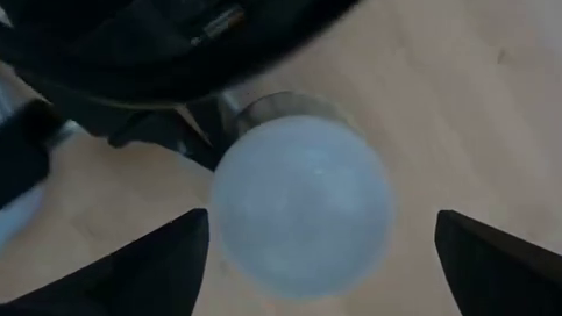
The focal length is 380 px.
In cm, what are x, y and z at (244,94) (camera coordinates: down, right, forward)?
(-4.3, -2.4, 25.5)

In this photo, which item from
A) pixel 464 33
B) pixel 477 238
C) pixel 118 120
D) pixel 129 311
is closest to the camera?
pixel 129 311

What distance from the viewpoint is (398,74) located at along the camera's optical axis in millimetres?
255

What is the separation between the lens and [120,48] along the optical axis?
0.409 feet

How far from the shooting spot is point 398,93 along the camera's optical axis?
0.840 ft

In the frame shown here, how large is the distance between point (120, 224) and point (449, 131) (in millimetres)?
236

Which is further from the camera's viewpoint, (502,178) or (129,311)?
(502,178)

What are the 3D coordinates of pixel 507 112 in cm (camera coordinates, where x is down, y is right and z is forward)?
(-3.2, 15.7, 25.8)

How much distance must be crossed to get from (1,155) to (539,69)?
12.64 inches

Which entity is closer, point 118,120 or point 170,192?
point 118,120

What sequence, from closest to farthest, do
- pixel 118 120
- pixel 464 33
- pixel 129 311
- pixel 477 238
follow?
pixel 129 311
pixel 477 238
pixel 118 120
pixel 464 33

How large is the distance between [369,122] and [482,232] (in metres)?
0.176

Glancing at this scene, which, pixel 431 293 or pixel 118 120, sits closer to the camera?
pixel 118 120

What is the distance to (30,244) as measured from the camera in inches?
10.30

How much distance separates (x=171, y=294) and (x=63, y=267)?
0.749ft

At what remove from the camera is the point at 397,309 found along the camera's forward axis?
0.884 feet

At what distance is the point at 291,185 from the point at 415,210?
0.167 meters

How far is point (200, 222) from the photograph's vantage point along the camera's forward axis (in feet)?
0.320

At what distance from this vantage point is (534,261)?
0.071 meters

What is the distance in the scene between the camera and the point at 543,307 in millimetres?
66

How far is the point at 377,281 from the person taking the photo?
0.877ft

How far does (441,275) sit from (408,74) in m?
0.144

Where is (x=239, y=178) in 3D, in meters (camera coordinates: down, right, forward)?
(0.007, -0.014, 0.127)
